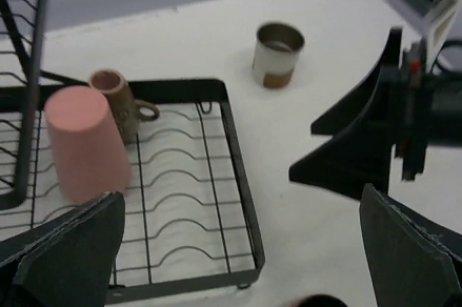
Relative to my fingers, the tumbler located at [86, 144] is on my left.
Looking down the gripper's axis, the fingertips are behind the tumbler located at [86, 144] by 19.9 centimeters.
